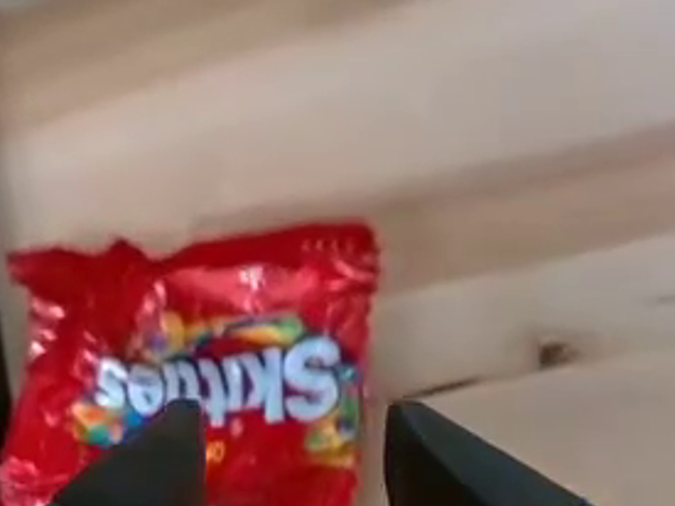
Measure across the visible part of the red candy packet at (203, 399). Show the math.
Actual size ≈ 7.1 cm
Edges: (24, 387), (362, 410)
Apparent size = √((362 - 24)² + (410 - 387)²) = 339 px
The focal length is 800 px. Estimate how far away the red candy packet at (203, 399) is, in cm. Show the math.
Distance from the camera = focal length × actual size / apparent size = 800 × 7.1 / 339 = 16.8 cm
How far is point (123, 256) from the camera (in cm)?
16.7
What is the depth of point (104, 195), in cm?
17.6
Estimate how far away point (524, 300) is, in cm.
15.0
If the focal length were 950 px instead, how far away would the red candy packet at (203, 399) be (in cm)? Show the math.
Distance from the camera = focal length × actual size / apparent size = 950 × 7.1 / 339 = 19.9 cm
